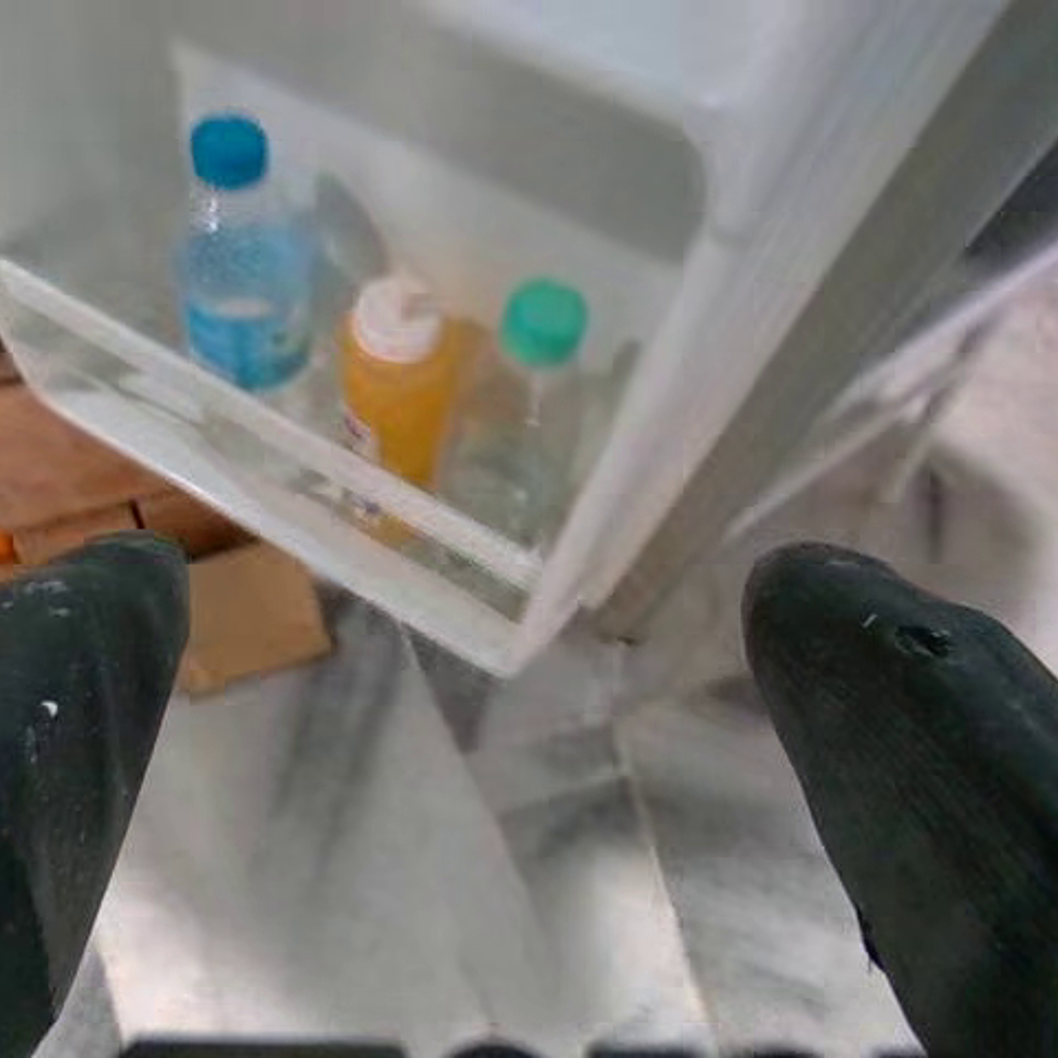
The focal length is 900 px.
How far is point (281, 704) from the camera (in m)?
0.762
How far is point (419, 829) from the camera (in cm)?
72.4
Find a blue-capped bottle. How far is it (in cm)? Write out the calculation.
Position in the image: (247, 252)
Edges: (244, 115), (244, 386)
Size in the image = 386 - 115 = 271 px
Physical size ≈ 12.0 cm
Depth = focal length * physical size / size in the image = 900 * 12.0 / 271 = 39.9 cm
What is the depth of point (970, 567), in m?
0.874
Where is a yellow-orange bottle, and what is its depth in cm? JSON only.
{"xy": [397, 351], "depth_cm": 38.6}
